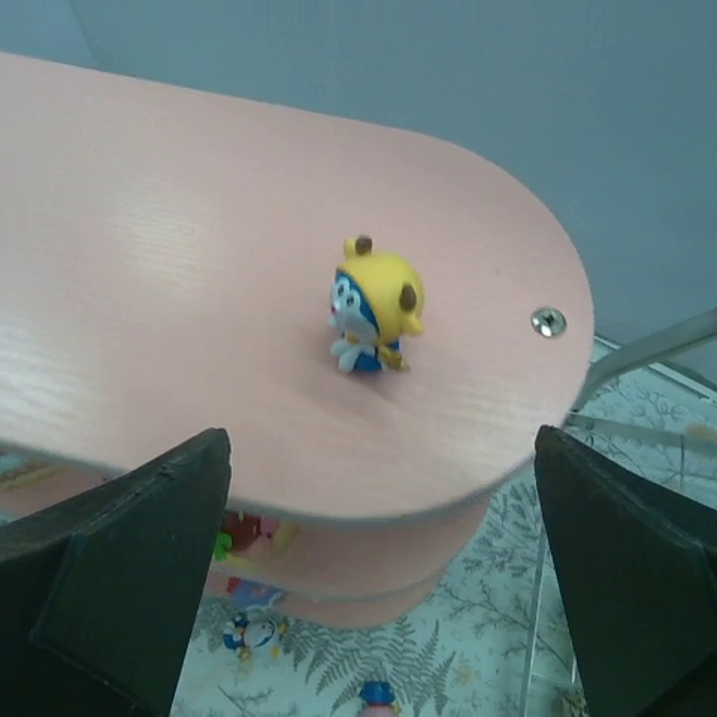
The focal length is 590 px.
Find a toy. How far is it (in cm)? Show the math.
Location: (375, 290)
Edges: (330, 303), (423, 303)
Apparent size = 423 - 330 = 93 px
Actual size: about 2.7 cm
Distance = focal length * actual size / apparent size = 590 * 2.7 / 93 = 17.1 cm
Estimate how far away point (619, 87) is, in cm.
46.9
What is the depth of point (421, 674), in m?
0.477
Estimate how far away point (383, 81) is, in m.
0.581
